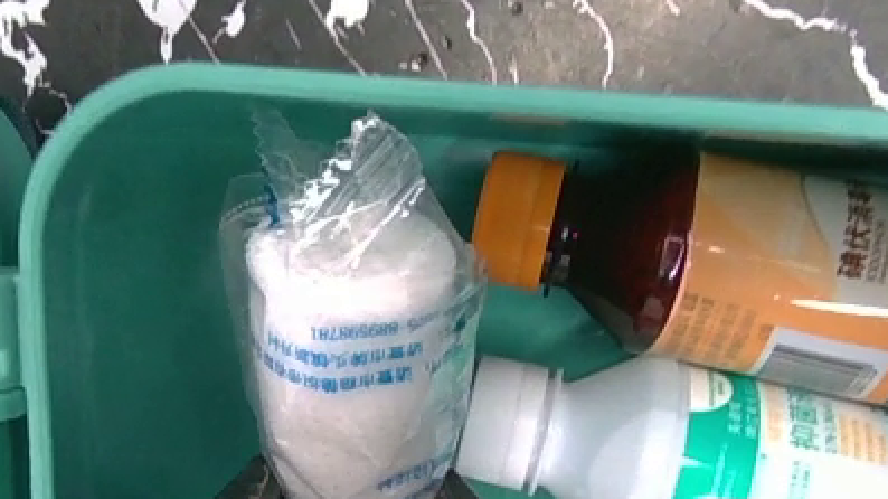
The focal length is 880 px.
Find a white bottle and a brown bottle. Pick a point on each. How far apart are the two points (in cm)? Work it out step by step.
White bottle: at (721, 488), depth: about 17.3 cm
Brown bottle: at (743, 278), depth: about 16.3 cm
Offset across the image: about 4.1 cm
Depth offset = 17.3 - 16.3 = 1.0 cm
Total distance = sqrt(offset across the image^2 + depth offset^2) = sqrt(4.1^2 + 1.0^2) = 4.2 cm
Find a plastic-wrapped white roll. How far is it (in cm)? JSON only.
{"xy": [352, 334], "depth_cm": 10.3}
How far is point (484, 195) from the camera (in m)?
0.180
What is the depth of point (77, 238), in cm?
11.3
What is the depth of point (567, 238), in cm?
17.9
